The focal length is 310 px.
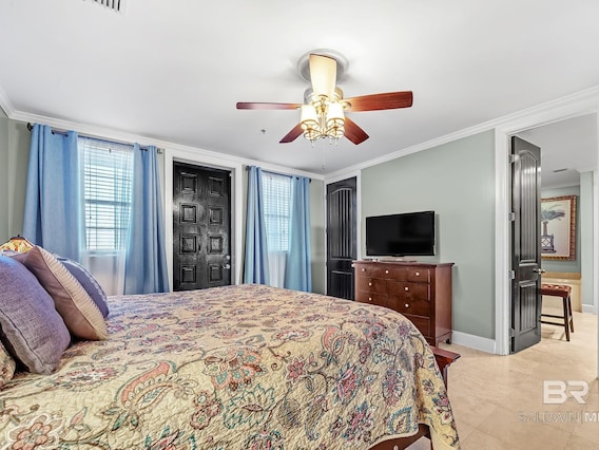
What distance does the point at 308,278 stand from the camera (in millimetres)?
5041

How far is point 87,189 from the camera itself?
339 cm

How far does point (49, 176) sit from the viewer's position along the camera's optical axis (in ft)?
10.2

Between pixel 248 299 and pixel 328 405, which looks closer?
pixel 328 405

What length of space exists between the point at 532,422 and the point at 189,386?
220 cm

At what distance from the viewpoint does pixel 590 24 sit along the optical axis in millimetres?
1732

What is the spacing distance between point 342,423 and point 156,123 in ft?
10.5

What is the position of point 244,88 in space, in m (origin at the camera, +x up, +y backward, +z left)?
(1.12, -2.53, 0.45)

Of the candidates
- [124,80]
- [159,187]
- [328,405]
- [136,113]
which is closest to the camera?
[328,405]

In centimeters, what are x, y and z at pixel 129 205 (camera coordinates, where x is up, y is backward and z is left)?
(22, -357, 193)

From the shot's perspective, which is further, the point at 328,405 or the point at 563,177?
the point at 563,177

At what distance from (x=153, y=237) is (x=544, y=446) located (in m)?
3.76

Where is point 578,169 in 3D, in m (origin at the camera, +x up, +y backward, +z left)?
(0.89, -4.77, -4.48)

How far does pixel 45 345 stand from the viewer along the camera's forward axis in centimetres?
99

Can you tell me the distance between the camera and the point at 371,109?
2.06 metres

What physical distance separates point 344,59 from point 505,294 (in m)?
2.75

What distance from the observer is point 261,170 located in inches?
182

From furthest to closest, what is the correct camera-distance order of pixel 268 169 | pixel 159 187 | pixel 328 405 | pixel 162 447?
pixel 268 169
pixel 159 187
pixel 328 405
pixel 162 447

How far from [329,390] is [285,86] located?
219cm

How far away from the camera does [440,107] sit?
2825 mm

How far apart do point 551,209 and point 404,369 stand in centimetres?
629

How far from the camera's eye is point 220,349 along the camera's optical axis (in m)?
1.12

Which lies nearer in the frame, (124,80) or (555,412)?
(555,412)
